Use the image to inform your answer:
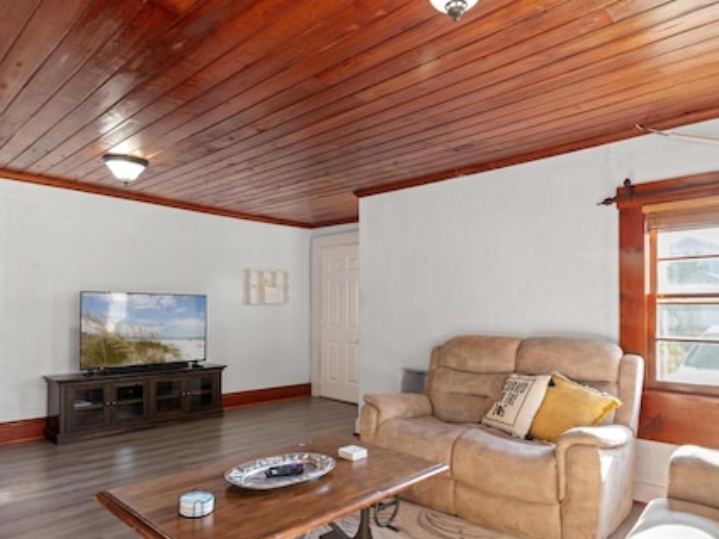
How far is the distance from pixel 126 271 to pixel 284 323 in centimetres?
214

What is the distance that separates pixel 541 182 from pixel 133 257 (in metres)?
4.08

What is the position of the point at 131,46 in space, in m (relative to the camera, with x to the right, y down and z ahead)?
(-0.98, -0.95, 2.26)

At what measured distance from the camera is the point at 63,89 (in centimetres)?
272

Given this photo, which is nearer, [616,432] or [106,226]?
[616,432]

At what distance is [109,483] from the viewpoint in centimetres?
347

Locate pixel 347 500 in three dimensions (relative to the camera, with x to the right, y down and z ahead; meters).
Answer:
(-0.05, 0.88, 1.92)

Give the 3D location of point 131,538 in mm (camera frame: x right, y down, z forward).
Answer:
(-1207, 1424, 2650)

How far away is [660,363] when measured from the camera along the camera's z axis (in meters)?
3.27

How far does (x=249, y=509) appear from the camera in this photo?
181 cm

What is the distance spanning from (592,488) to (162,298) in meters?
4.40

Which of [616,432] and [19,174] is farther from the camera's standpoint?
[19,174]

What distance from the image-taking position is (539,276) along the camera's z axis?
3786mm

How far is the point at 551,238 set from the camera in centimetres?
374

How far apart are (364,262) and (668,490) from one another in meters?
3.36

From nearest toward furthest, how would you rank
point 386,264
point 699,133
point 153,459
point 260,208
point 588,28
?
1. point 588,28
2. point 699,133
3. point 153,459
4. point 386,264
5. point 260,208

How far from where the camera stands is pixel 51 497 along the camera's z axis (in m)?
3.20

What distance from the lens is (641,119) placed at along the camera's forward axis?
3.18 metres

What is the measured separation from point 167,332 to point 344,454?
11.7ft

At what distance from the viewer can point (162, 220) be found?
5681 mm

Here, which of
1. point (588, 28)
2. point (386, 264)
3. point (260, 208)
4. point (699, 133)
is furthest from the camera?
point (260, 208)

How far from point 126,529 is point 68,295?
9.68 ft

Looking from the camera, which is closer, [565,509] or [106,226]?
[565,509]
